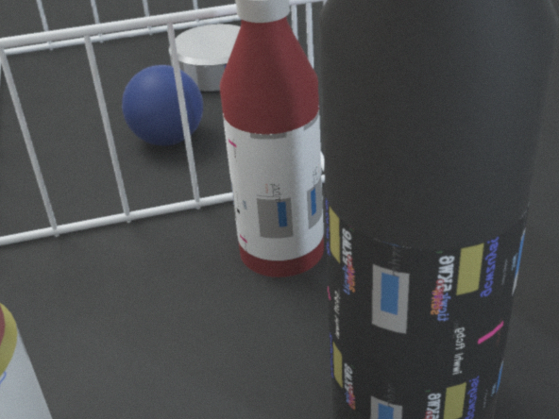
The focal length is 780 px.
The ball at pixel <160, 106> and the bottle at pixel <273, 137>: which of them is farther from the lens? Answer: The ball
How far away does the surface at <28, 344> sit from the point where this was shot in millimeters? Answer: 489 millimeters
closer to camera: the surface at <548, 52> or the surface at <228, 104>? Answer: The surface at <548, 52>
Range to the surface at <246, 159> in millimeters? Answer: 472 millimeters
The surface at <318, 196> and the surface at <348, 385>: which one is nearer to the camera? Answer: The surface at <348, 385>
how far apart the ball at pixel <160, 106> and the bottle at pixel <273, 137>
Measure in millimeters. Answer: 190 millimeters
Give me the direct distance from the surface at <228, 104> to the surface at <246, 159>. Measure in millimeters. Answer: 36 millimeters
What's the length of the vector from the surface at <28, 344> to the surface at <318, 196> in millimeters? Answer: 204 millimeters
